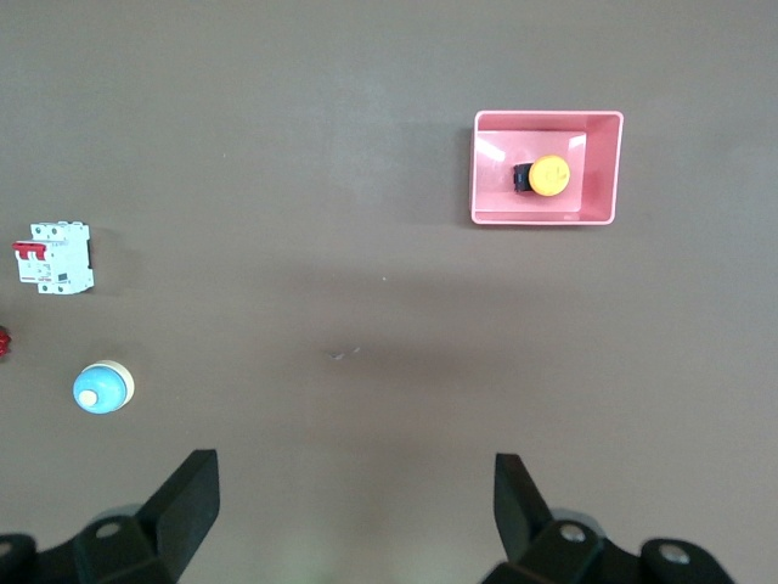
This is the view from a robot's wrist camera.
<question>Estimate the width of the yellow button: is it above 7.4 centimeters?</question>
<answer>no</answer>
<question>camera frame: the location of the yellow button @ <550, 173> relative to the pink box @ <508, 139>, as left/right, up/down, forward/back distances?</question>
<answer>right: 2 centimeters; down: 5 centimeters; back: 7 centimeters</answer>
